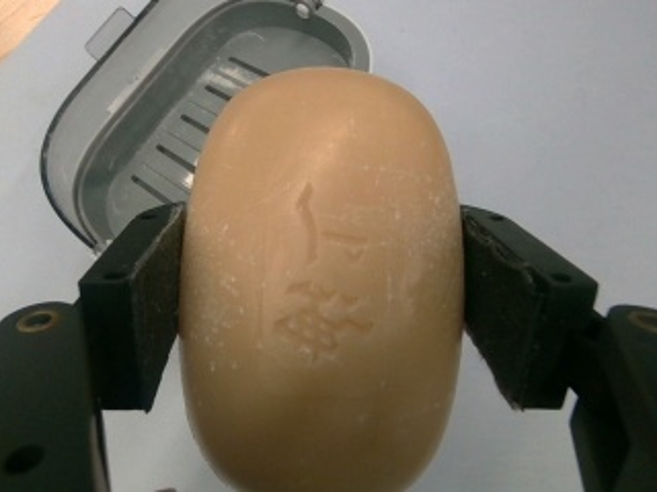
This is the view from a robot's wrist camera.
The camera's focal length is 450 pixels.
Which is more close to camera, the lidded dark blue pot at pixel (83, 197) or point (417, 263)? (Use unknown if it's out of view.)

unknown

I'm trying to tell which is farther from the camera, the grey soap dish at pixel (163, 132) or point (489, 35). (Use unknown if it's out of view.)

Point (489, 35) is more distant.

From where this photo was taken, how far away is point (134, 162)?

Estimated at 0.177 m.

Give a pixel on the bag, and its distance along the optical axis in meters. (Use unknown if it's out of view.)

unknown

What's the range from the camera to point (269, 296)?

Close to 0.079 m.

